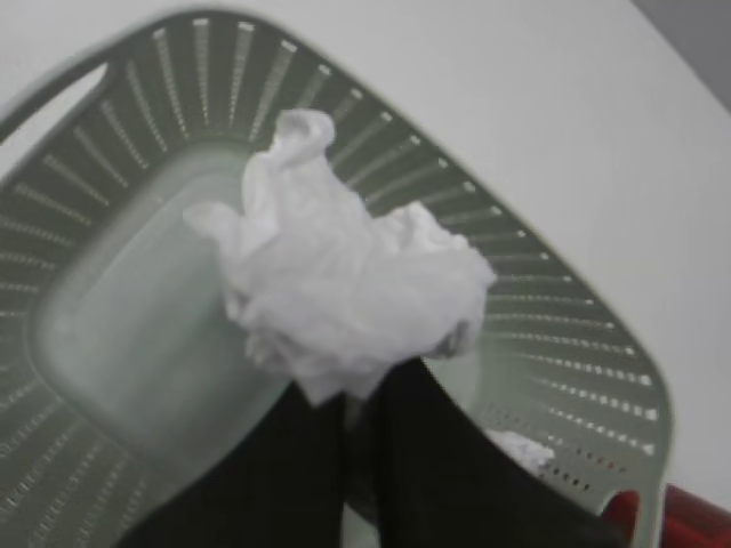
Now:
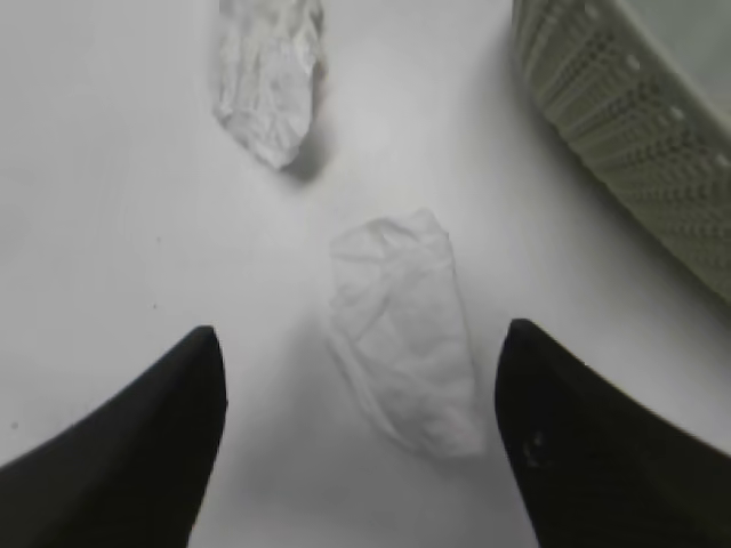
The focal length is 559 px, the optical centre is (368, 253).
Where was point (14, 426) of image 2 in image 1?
out of view
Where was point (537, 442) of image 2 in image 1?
on the gripper
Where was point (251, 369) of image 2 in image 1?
out of view
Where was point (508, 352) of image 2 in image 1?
on the gripper
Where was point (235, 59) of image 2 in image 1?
out of view
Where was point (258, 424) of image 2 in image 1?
out of view
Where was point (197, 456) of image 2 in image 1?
on the gripper
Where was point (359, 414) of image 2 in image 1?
out of view
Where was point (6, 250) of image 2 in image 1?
out of view
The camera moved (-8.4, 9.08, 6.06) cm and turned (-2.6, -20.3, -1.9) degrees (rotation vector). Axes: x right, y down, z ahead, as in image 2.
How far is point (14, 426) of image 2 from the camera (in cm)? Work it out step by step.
In image 1: out of view, so can't triangulate
Depth by eye ≈ 20.2 cm
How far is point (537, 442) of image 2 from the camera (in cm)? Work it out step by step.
In image 1: it moves with the camera, so can't triangulate
Depth by eye ≈ 9.8 cm
